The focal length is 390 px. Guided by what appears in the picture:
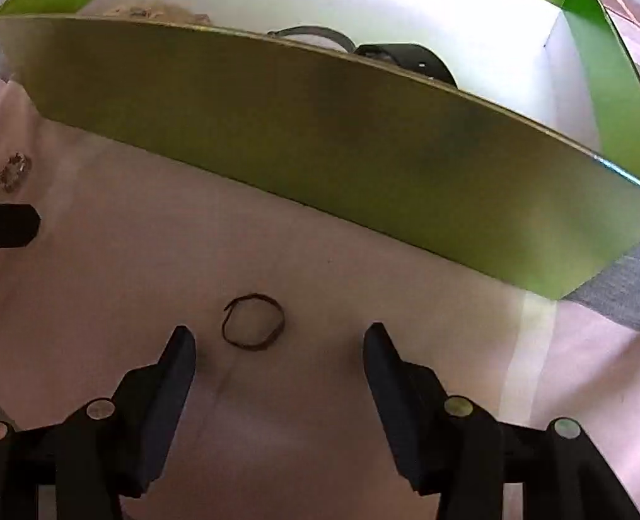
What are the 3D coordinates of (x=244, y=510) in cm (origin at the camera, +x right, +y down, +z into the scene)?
(-2.1, 7.8, 10.0)

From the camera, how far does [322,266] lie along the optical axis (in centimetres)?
13.7

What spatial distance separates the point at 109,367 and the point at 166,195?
0.071m

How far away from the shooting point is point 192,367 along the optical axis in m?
0.112

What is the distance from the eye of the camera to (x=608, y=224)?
0.091m

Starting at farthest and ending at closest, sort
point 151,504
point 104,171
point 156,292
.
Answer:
point 104,171 → point 156,292 → point 151,504

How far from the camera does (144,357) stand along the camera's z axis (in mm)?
118

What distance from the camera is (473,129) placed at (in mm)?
87

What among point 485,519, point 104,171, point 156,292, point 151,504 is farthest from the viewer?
point 104,171

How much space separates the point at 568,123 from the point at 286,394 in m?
0.183

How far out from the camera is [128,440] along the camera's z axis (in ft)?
0.220

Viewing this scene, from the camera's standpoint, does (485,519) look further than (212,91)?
No

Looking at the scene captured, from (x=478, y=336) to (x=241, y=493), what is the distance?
3.75 inches

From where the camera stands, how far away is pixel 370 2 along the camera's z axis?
21.9 centimetres

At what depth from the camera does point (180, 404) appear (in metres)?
0.097

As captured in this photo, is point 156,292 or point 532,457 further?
point 156,292

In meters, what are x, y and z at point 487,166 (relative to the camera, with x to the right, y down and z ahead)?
(0.045, -0.024, 0.095)

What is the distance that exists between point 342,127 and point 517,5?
0.689 ft

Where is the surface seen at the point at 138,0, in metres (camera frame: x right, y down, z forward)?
(-0.114, -0.167, 0.189)

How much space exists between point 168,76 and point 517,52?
0.739 ft

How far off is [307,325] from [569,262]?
93 mm

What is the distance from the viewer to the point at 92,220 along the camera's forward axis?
0.138m
